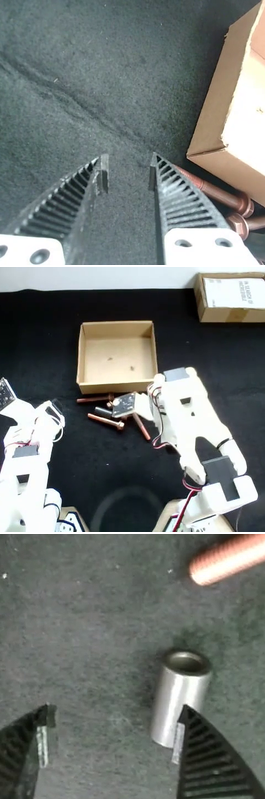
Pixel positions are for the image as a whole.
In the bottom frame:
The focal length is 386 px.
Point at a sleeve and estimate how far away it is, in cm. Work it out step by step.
Position in the image: (180, 697)
Opposite edges: (155, 695), (203, 703)
Apparent size = √((203 - 155)² + (703 - 695)²) = 49 px
Real size ≈ 1.7 cm
Depth = focal length · real size / apparent size = 386 · 1.7 / 49 = 13.4 cm
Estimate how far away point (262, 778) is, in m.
0.164
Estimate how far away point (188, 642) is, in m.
0.142
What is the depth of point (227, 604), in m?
0.131
